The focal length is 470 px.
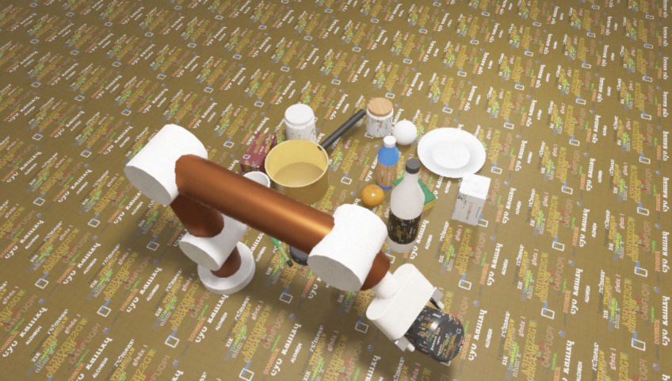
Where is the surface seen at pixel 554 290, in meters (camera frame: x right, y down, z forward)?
(0.520, 0.239, 1.130)

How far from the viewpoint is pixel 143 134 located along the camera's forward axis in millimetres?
1483

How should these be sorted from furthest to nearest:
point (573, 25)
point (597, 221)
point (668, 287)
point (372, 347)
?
point (573, 25)
point (597, 221)
point (668, 287)
point (372, 347)

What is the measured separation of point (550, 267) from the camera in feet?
3.835

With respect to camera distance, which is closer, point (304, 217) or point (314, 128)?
point (304, 217)

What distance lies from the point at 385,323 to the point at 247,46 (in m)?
1.256

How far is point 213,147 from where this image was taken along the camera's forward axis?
144.3 cm

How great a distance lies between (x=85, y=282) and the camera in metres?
1.173

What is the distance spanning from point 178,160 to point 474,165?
2.772 ft

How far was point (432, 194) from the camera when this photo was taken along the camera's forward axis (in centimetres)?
126.6

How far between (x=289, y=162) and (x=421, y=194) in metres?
0.470

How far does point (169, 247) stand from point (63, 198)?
37.1 centimetres

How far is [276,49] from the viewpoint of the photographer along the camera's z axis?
173.2 cm

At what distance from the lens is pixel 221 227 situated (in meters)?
1.017

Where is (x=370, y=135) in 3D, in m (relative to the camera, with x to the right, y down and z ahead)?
(0.106, -0.169, 1.457)

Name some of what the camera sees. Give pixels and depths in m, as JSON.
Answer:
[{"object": "jar", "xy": [436, 334], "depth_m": 0.853}, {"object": "pot", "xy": [303, 165], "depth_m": 1.384}, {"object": "box", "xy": [257, 153], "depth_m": 1.316}, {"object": "bottle", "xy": [387, 163], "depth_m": 1.239}]

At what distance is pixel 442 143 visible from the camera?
4.673ft

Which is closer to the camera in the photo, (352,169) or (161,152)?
(161,152)
